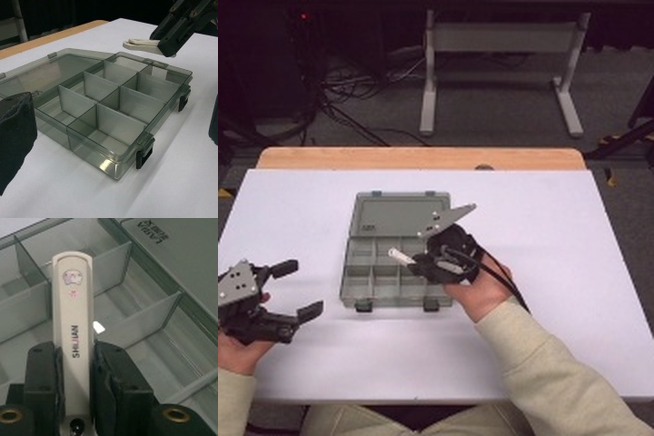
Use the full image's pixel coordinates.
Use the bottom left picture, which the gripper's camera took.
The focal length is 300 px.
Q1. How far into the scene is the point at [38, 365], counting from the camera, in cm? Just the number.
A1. 8

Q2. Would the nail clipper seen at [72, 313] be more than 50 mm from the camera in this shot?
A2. Yep

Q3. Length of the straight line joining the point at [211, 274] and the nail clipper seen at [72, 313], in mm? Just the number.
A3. 190

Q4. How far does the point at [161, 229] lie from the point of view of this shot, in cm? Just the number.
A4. 28

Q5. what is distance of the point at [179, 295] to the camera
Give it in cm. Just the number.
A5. 19

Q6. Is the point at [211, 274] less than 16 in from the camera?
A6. Yep

